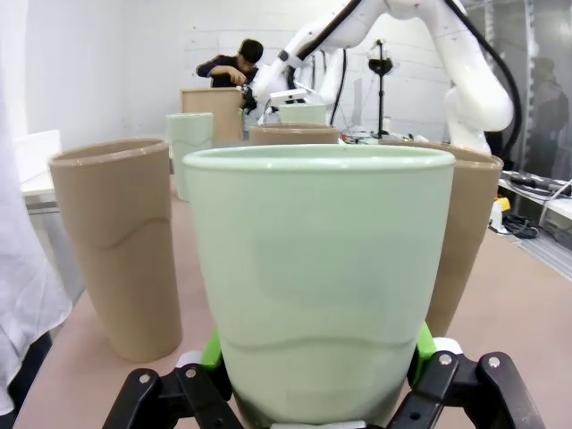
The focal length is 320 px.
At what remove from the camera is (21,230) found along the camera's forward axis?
36.8cm

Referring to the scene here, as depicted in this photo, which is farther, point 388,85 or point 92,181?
point 388,85

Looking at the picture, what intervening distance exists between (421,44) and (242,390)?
13.161ft

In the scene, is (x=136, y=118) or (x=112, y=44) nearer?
(x=112, y=44)

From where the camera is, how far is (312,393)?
3.25 inches

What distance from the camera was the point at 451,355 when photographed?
92mm

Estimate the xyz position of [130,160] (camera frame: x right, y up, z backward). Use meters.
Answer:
(-0.088, 0.034, -0.168)

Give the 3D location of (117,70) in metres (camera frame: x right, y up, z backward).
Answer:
(-1.557, 1.381, -2.496)

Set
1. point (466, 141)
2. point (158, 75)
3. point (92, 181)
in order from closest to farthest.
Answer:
point (92, 181) → point (466, 141) → point (158, 75)

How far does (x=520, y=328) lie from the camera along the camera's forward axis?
0.810 feet

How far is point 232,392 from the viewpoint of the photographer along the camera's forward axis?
10.8 centimetres

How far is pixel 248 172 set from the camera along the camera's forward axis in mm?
62

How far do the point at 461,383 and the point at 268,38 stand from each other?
11.834 ft

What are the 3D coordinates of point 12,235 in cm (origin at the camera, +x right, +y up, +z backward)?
(-39.4, -2.2, -34.7)

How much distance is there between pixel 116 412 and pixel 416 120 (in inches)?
155.64

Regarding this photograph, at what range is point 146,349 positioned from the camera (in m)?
0.217

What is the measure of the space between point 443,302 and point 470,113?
25.46 inches

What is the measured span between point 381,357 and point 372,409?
26 millimetres

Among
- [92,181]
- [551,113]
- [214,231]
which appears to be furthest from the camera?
[551,113]

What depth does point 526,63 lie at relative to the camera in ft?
7.754

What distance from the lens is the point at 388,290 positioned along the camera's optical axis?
0.071m

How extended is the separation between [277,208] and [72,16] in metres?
2.411

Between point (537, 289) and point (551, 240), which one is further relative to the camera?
point (551, 240)
